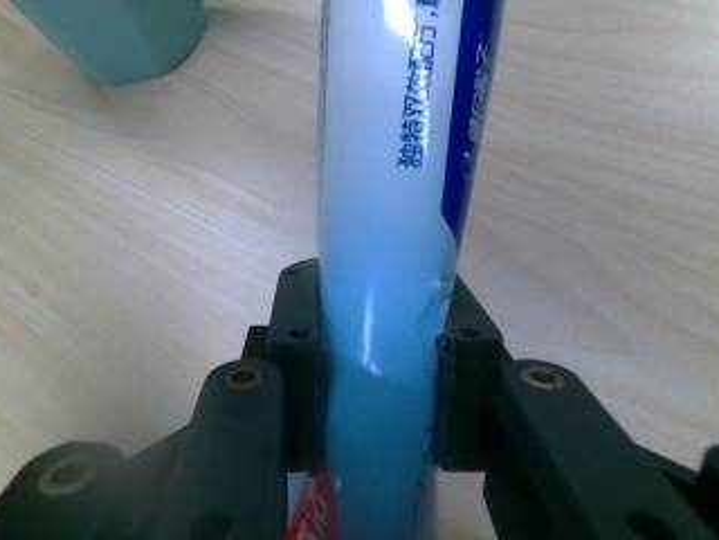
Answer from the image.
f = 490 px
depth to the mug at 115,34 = 20.3 centimetres
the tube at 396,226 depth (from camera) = 7.3 centimetres
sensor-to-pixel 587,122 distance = 19.4 centimetres
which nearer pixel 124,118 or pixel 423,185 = pixel 423,185
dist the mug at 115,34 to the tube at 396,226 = 19.5 centimetres
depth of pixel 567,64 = 20.5 centimetres
